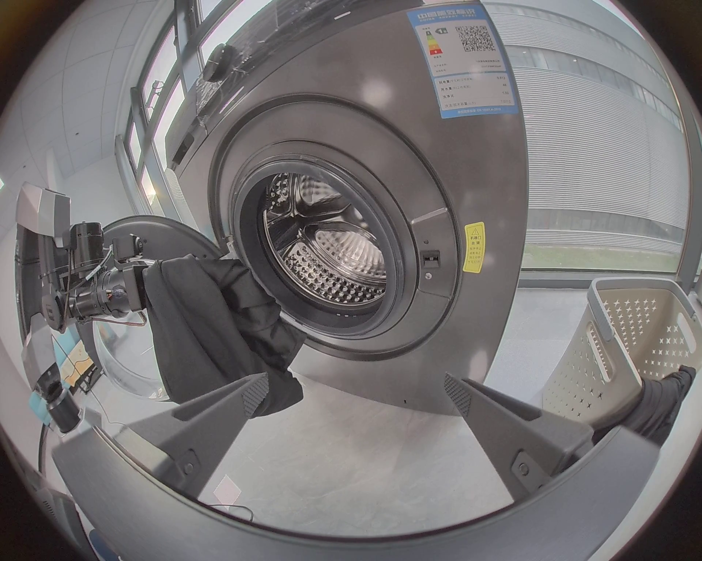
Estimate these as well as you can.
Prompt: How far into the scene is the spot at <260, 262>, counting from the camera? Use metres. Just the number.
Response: 0.390

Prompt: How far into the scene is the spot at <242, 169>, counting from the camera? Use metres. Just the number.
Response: 0.236

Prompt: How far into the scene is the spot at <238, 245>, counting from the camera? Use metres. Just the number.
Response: 0.343

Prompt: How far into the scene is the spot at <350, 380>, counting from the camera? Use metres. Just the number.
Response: 0.474

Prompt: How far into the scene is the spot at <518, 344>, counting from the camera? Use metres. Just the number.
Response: 0.492

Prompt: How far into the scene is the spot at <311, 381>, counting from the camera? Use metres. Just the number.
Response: 0.621

